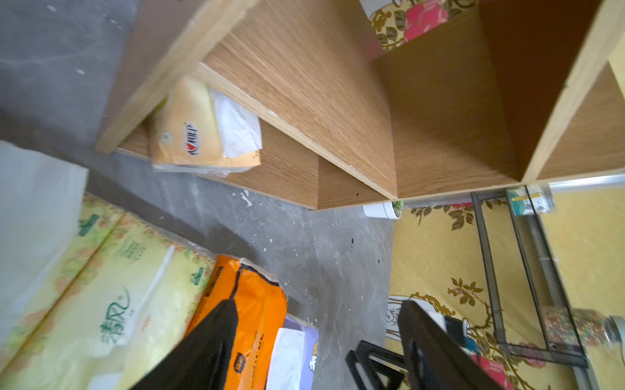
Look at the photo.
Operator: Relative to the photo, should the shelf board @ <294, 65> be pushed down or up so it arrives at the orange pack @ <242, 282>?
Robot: down
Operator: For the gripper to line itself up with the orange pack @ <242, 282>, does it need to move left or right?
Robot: left
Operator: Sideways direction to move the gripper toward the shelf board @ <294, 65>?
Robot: left
